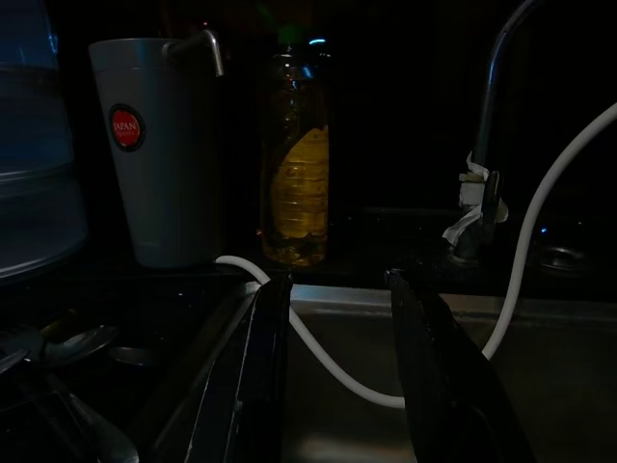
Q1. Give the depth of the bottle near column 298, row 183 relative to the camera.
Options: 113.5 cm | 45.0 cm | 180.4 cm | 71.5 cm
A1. 45.0 cm

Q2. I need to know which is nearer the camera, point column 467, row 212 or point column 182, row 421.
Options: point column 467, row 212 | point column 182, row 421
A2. point column 182, row 421

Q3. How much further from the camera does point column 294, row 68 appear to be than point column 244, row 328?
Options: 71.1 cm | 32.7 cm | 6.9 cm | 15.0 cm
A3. 32.7 cm

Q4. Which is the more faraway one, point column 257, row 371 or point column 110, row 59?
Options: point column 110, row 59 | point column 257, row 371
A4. point column 110, row 59

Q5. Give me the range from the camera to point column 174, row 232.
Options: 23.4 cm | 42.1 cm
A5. 42.1 cm

